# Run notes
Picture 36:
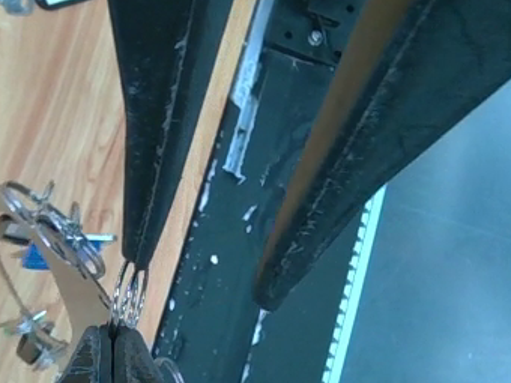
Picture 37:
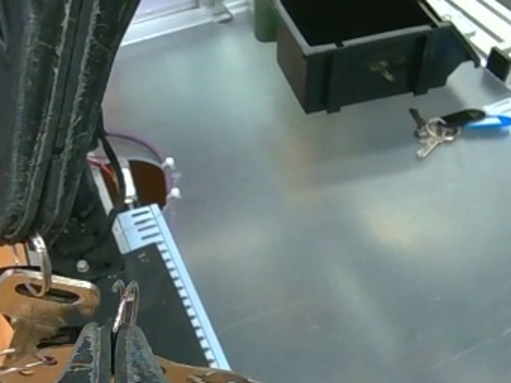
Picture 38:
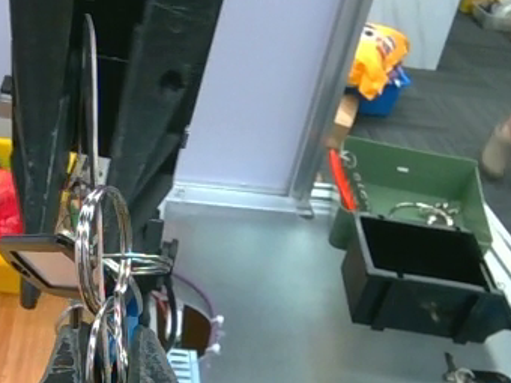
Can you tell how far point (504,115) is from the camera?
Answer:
3.899 meters
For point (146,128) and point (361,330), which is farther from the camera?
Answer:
point (361,330)
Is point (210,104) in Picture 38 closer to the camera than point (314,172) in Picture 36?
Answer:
no
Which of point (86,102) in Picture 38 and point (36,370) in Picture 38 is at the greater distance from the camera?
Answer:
point (36,370) in Picture 38
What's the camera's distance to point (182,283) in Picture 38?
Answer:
0.739 meters
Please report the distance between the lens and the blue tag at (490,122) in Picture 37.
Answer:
0.686 meters
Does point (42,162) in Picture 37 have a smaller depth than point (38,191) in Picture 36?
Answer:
yes
